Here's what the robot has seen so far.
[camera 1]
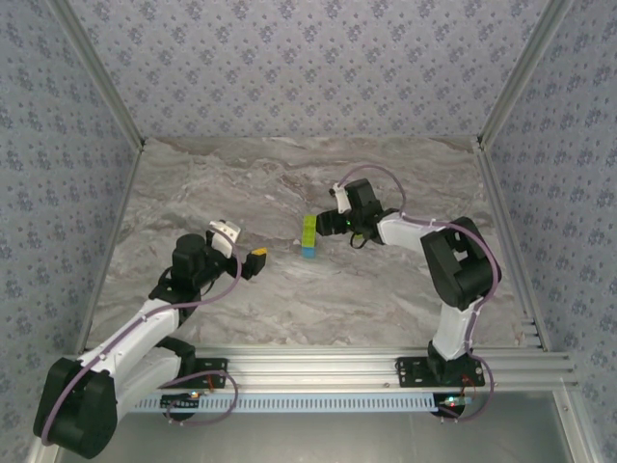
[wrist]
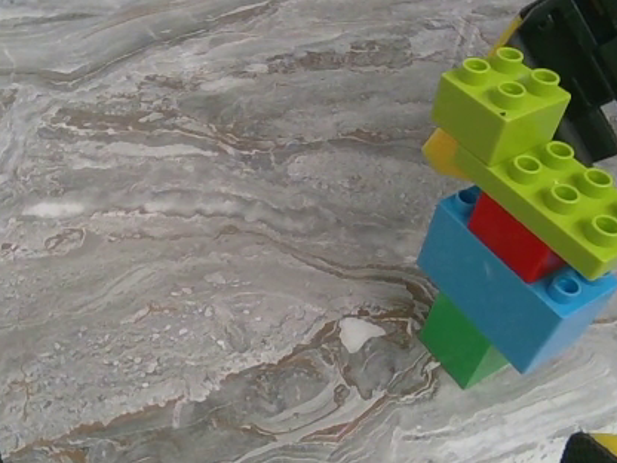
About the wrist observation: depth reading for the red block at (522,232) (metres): 0.20
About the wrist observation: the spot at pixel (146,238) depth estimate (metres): 0.31
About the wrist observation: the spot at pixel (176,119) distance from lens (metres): 0.38
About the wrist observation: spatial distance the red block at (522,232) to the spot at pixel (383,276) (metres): 0.11
